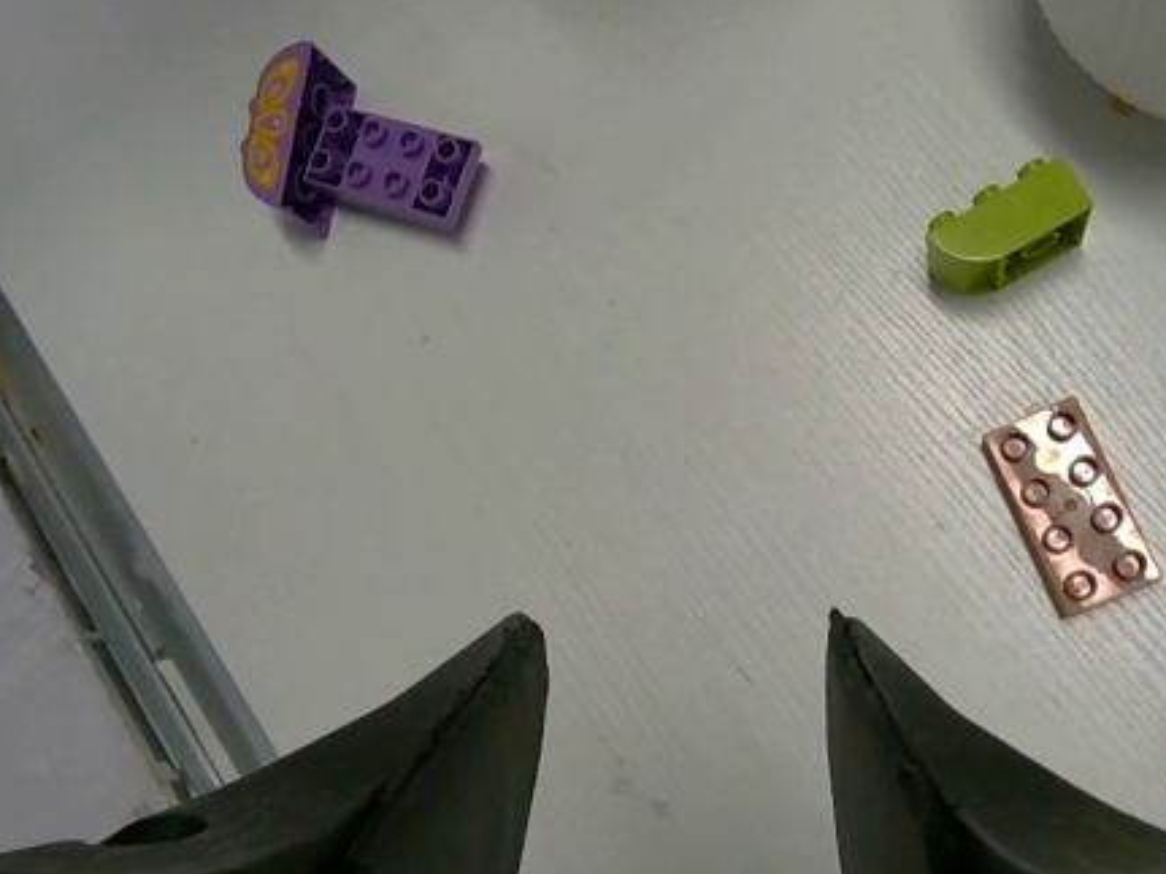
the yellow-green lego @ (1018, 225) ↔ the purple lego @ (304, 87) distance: 260 mm.
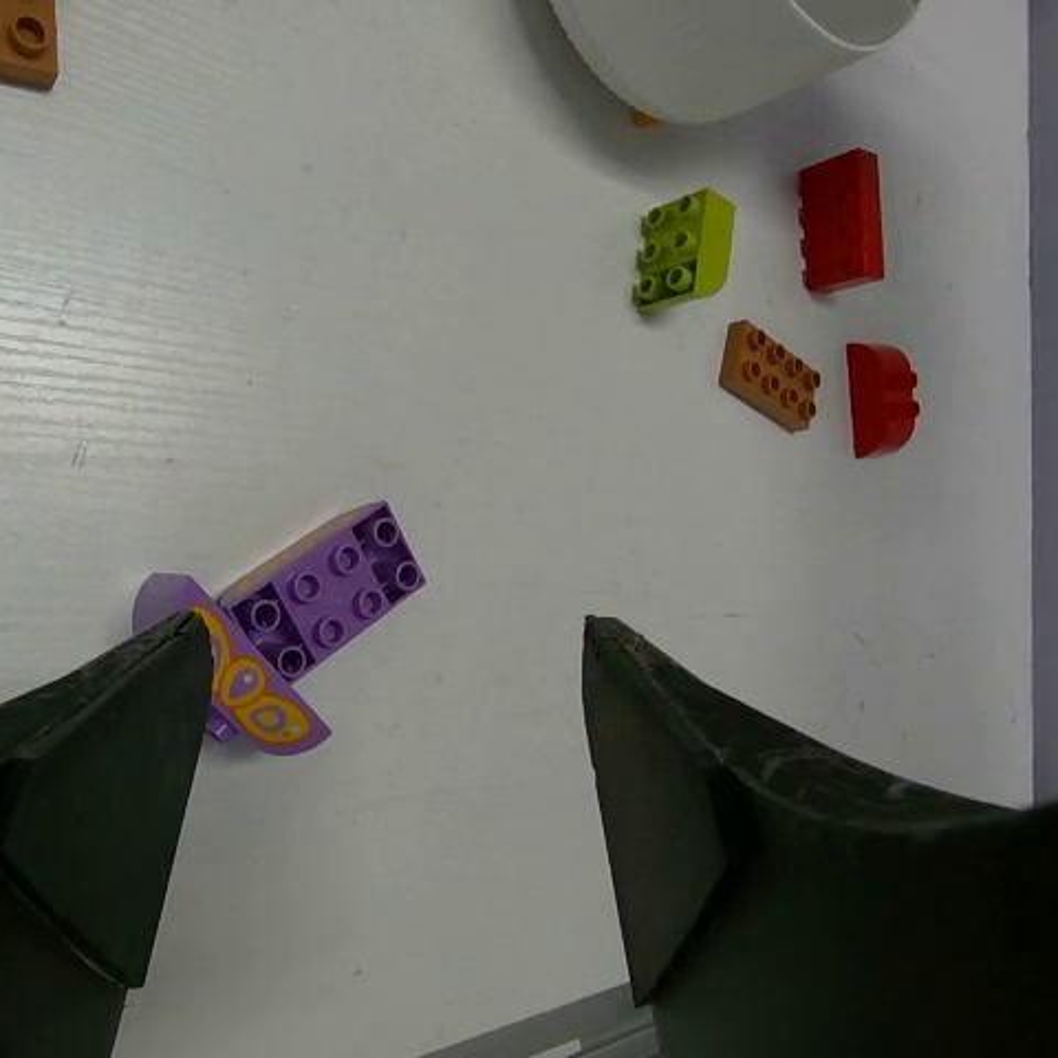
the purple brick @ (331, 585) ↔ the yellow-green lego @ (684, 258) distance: 209 mm.
